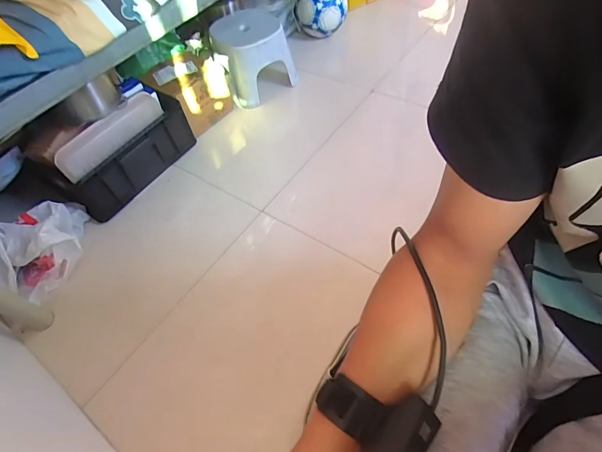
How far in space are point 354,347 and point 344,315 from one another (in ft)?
1.596

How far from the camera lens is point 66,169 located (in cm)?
90.7

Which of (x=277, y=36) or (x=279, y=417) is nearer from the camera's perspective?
(x=279, y=417)

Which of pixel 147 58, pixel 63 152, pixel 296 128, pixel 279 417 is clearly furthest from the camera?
pixel 296 128

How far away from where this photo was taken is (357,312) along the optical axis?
807mm

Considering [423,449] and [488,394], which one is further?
[488,394]

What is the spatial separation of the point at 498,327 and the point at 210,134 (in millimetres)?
1067

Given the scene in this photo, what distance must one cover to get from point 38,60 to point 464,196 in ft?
2.387

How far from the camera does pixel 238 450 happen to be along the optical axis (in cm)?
66.8

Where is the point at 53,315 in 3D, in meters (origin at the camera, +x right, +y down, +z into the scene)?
(-0.606, 0.218, 0.877)

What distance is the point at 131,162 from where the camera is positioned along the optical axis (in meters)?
1.005

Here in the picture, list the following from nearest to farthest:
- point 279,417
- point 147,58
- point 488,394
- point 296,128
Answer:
point 488,394
point 279,417
point 147,58
point 296,128

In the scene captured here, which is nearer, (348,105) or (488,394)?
(488,394)

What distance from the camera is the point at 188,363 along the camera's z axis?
77.7cm

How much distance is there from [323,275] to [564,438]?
60.0cm

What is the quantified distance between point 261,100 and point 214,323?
31.08 inches

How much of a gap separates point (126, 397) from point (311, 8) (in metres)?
1.328

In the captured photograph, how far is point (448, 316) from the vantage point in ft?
1.073

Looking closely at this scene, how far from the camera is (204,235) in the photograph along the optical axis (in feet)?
3.234

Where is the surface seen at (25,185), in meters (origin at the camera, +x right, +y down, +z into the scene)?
(-0.905, -0.131, 1.184)

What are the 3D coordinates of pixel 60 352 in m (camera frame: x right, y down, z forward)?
(-0.544, 0.287, 0.809)

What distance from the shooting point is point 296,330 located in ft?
2.629

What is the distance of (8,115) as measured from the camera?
24.65 inches
